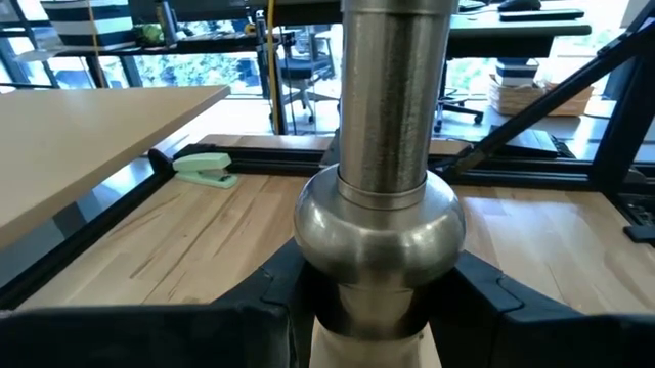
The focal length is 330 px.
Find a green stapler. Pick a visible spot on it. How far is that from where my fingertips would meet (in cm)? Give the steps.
Where the fingertips would meet: at (361, 244), depth ≈ 11.0 cm
Green stapler: at (199, 168), depth ≈ 60.5 cm
Forward = object depth - fingertip depth = 60.5 - 11.0 = 49.5 cm
Right of the fingertips ≈ -25.1 cm
Down from the fingertips ≈ -5.3 cm
Straight-line distance = √(forward² + right² + down²) = √(49.5² + (-25.1)² + (-5.3)²) = 55.8 cm
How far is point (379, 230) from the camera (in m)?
0.07
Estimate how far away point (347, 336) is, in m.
0.09
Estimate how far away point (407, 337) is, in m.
0.09
